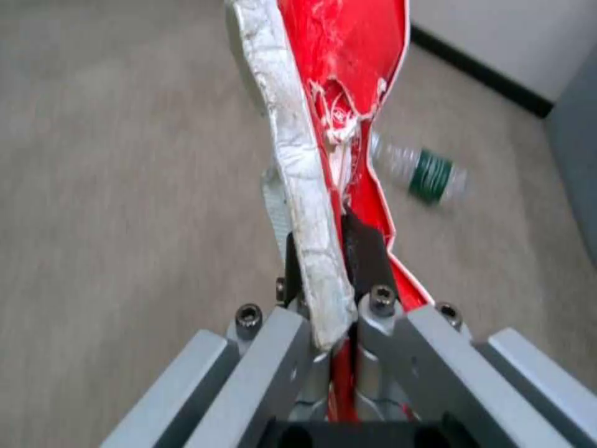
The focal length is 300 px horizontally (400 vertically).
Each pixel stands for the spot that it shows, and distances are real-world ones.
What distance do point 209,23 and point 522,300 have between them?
74.7cm

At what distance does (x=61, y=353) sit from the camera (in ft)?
0.806

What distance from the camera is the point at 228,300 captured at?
1.042 ft

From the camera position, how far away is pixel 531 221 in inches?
23.91

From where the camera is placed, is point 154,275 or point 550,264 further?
point 550,264

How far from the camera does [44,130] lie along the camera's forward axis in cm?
37.5

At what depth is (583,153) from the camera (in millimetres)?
720

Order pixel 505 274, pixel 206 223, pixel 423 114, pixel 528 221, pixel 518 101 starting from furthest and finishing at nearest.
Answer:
pixel 518 101
pixel 423 114
pixel 528 221
pixel 505 274
pixel 206 223

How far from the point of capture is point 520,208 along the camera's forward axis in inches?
24.63

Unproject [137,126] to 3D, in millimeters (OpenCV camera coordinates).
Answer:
(-232, -106, 430)

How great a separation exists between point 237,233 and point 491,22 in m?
1.074

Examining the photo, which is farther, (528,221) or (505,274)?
(528,221)

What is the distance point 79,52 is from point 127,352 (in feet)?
1.413

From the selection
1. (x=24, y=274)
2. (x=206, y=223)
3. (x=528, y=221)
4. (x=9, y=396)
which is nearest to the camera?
(x=9, y=396)

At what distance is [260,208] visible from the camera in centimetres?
40.8

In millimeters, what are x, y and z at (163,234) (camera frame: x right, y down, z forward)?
(-153, 8, 340)

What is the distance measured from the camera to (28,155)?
0.347m

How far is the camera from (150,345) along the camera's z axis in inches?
10.59

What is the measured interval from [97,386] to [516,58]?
128.2 centimetres

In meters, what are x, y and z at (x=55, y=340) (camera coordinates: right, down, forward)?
(-0.204, 0.072, 0.250)

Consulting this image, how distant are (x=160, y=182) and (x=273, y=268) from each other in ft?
0.555

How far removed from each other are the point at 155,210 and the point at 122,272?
2.91 inches

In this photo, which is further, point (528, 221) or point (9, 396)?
point (528, 221)
